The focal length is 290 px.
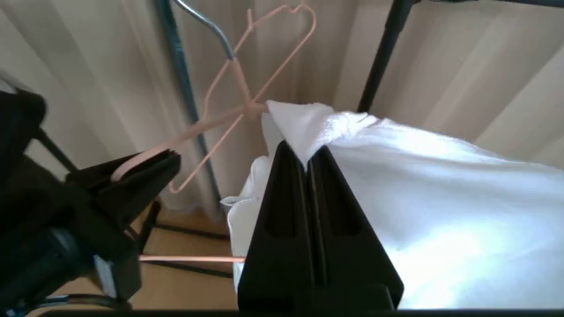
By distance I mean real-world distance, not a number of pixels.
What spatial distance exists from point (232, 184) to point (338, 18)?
75.1cm

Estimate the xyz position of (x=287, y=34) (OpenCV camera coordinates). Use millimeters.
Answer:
(13, -258, 598)

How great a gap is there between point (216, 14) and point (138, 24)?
17.9 cm

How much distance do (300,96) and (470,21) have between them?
390 millimetres

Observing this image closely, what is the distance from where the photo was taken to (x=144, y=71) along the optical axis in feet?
2.522

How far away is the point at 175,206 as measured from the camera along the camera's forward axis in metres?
1.366

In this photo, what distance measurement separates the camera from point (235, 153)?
3.235ft

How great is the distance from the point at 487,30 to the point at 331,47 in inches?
10.96

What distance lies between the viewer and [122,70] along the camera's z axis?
744 mm

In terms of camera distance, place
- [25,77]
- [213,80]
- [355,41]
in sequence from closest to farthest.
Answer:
[355,41] < [213,80] < [25,77]

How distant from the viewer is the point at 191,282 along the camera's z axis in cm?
123.7

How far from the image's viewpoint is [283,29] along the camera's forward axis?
1.909ft

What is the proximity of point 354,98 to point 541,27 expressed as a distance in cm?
34.1

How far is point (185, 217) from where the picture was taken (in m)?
1.408

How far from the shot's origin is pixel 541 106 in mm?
613

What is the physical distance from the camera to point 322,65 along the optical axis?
2.129 feet

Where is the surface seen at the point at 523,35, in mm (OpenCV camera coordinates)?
(440, -222, 516)

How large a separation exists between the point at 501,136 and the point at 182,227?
1287 mm

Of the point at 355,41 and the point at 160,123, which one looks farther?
the point at 160,123

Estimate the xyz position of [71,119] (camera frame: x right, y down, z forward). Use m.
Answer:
(-0.732, -0.134, 0.984)

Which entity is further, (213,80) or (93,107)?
(93,107)

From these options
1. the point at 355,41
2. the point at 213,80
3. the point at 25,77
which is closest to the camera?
the point at 355,41

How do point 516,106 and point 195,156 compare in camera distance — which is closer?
point 516,106
